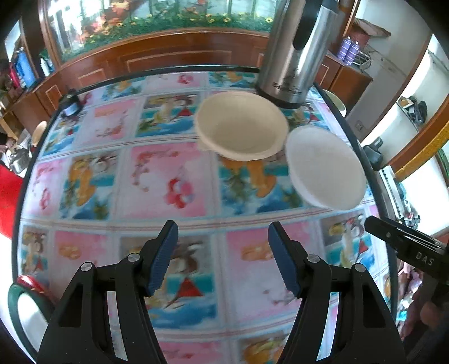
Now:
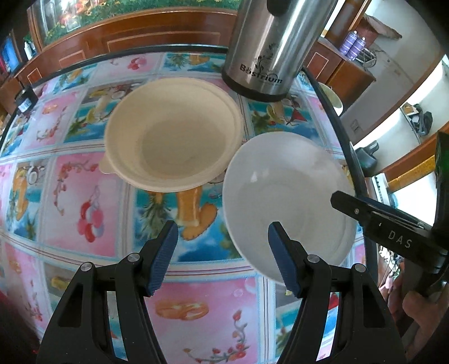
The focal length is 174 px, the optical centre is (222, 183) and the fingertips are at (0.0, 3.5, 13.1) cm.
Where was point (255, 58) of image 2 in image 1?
[283, 78]
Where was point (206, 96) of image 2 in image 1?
[258, 104]
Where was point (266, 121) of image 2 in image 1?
[294, 122]
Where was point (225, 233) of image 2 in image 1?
[284, 192]
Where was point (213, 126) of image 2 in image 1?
[263, 125]
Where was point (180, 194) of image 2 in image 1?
[249, 169]
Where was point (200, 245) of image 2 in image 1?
[269, 200]
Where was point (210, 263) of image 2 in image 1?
[278, 212]
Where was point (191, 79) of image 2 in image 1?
[245, 93]
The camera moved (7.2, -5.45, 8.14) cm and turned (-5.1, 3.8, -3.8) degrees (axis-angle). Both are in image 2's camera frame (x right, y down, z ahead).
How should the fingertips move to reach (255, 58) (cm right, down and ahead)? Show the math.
In image 1: (283, 78)
Lens distortion: too large to triangulate
Depth ~ 18.4 cm
Right of the camera ~ 4.4 cm
Down from the camera ~ -16.6 cm
From the fingertips = (right, down, depth) - fingertips = (4.4, -16.6, 18.4) - (0.0, 3.5, 13.1) = (4.4, -20.1, 5.3) cm
Would the fingertips close on that exact spot? no
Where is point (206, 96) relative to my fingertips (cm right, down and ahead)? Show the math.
In image 1: (258, 104)
Lens distortion: too large to triangulate
Depth ~ 18.5 cm
Right of the camera ~ -1.9 cm
Down from the camera ~ -10.3 cm
From the fingertips = (right, down, depth) - fingertips = (-1.9, -10.3, 18.5) - (0.0, 3.5, 13.1) = (-1.9, -13.8, 5.4) cm
Would the fingertips close on that exact spot? no
